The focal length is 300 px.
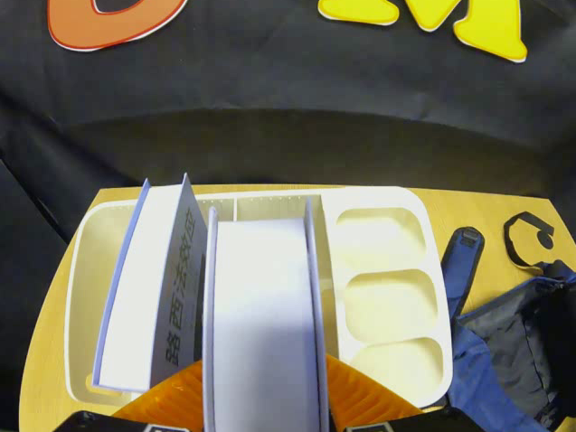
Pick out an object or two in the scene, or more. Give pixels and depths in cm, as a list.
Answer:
- white book (264,359): 8.9 cm
- cream bookshelf (391,305): 22.7 cm

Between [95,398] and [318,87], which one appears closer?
[95,398]

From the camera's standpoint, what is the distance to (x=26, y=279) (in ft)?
1.767

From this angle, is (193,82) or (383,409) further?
(193,82)

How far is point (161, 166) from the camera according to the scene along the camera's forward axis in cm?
51.3

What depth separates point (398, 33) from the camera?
31.8 cm

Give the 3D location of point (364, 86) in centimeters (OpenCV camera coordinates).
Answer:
(12.1, -22.9, 39.1)

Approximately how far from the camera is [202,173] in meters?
0.532

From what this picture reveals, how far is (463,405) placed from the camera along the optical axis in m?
0.234

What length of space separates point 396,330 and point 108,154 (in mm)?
578

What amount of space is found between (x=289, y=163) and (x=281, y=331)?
17.58 inches

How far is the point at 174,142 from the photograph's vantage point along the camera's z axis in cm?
46.9

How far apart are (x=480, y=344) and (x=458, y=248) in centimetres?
20.6

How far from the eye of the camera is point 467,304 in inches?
14.65

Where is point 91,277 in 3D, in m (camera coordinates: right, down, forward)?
(-0.208, 0.071, 0.246)

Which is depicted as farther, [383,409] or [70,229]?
[70,229]

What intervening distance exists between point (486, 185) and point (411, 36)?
0.407 m

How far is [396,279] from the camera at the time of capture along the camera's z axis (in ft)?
0.777
